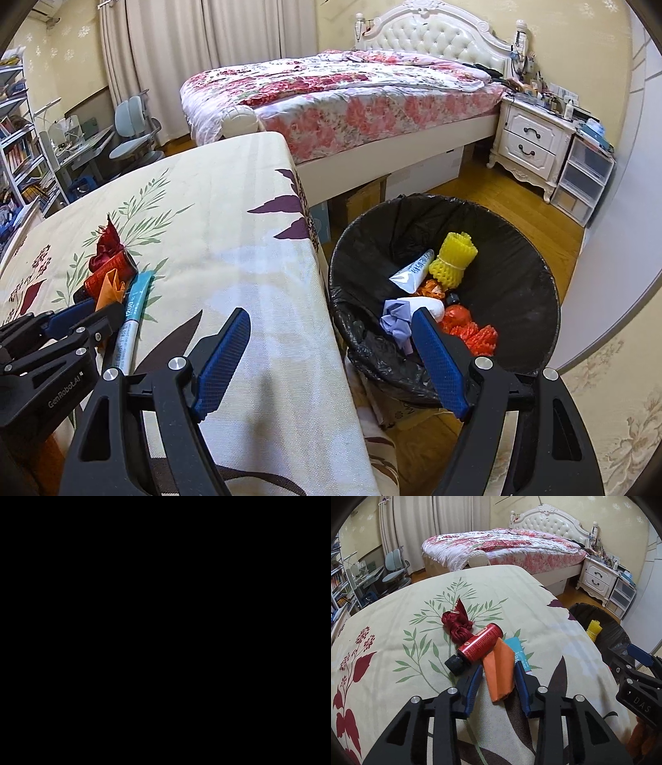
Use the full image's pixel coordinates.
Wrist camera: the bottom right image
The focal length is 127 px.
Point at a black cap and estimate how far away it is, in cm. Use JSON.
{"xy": [454, 664], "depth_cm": 11.4}
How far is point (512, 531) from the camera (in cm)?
148.5
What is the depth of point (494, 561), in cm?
57.1
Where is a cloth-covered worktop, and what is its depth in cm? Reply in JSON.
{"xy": [392, 624], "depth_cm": 18.1}
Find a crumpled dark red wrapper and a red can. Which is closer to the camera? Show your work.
Crumpled dark red wrapper: pixel (457, 624), depth ≈ 15.1 cm
Red can: pixel (480, 641), depth ≈ 12.8 cm
Comparison: 12.8 < 15.1
Answer: red can
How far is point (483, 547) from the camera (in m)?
0.535
